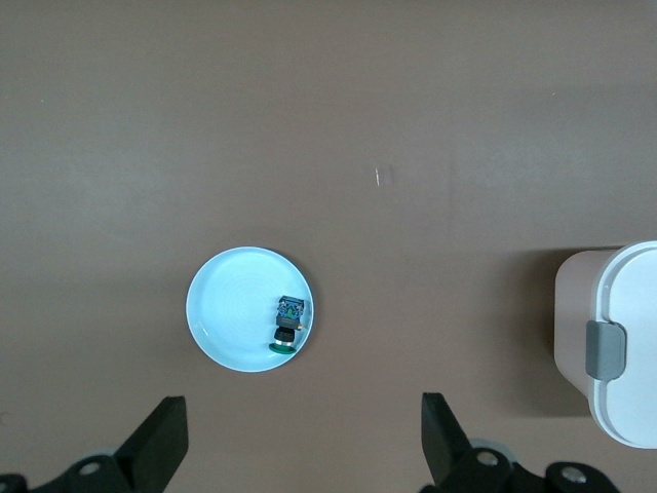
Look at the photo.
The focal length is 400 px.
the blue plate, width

7.3 inches

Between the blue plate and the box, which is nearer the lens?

the box

